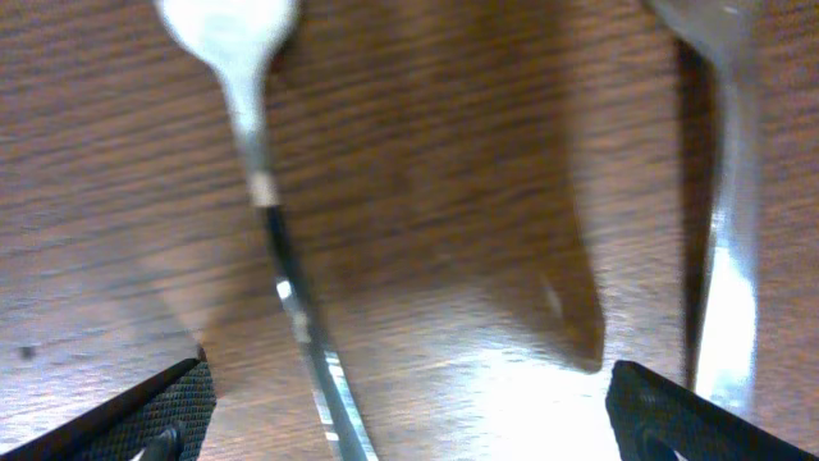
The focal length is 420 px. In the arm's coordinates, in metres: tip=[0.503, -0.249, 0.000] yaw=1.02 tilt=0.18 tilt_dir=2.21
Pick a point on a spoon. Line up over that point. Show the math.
Spoon: at (232, 32)
Going straight down, the gripper lands at: (403, 367)
Offset right in the image ≈ -0.032 m
Offset up in the image ≈ 0.073 m
Image right, in the arm's axes = (cos(yaw), sin(yaw)) = (cos(1.02), sin(1.02)) = (0.523, 0.852)
Image up, in the arm's axes = (-sin(yaw), cos(yaw)) = (-0.852, 0.523)
Move = offset right × image right + offset up × image up = -0.032 × (0.523, 0.852) + 0.073 × (-0.852, 0.523) = (-0.079, 0.011) m
Goal = tip + move = (0.503, -0.249) + (-0.079, 0.011) = (0.424, -0.238) m
Distance to move = √((-0.079)² + 0.011²) = 0.080 m
Already lined up (within 0.02 m)? 0.080 ≥ 0.02, so no
